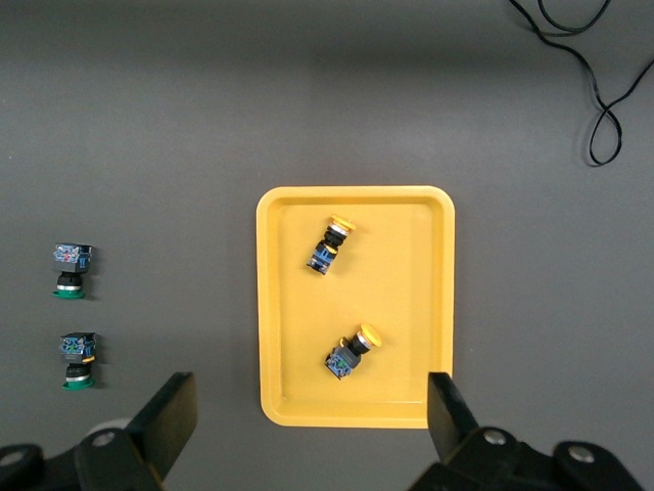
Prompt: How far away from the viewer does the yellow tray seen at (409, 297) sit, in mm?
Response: 564

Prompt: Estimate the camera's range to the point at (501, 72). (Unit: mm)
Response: 534

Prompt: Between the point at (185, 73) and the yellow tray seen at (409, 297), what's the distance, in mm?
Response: 450

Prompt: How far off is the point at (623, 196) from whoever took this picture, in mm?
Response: 537

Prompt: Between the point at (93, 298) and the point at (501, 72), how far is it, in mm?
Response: 670

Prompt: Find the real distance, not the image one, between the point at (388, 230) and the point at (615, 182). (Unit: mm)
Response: 316

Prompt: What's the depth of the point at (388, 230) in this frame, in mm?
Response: 558

